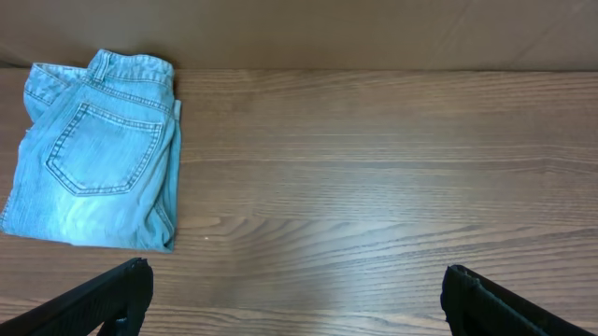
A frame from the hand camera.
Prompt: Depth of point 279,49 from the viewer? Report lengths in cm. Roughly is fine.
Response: Roughly 46 cm from the viewpoint.

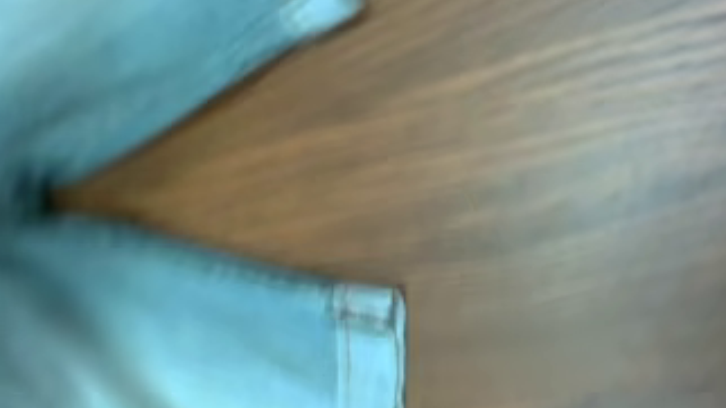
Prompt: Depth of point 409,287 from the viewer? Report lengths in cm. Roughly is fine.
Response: Roughly 38 cm from the viewpoint.

